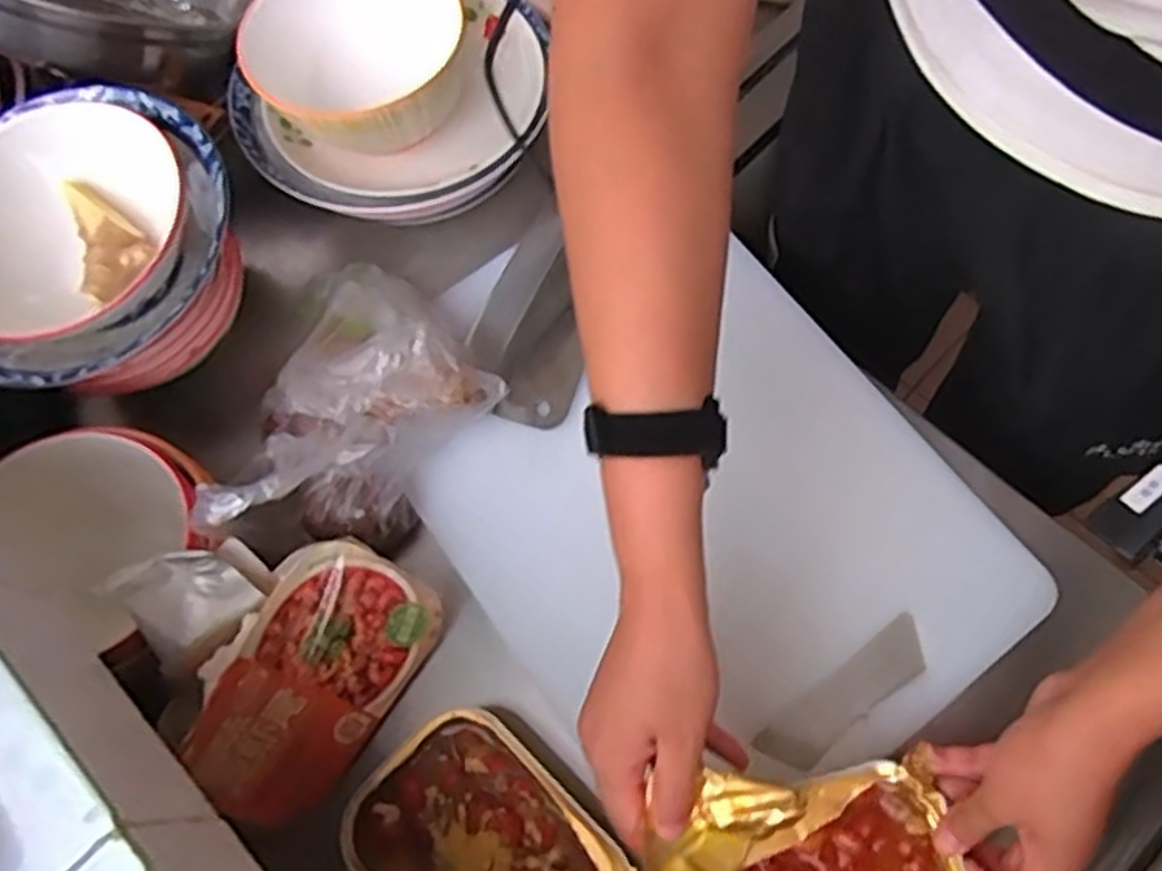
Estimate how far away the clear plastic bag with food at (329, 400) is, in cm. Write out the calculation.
Endpoints: (375, 266), (207, 533)
Physical span ≈ 19.0 cm
Span in the image = sqrt((375 - 207)^2 + (533 - 266)^2) = 315 px
Focal length ≈ 870 px
Distance = focal length * physical span / span in the image = 870 * 19.0 / 315 = 52.5 cm
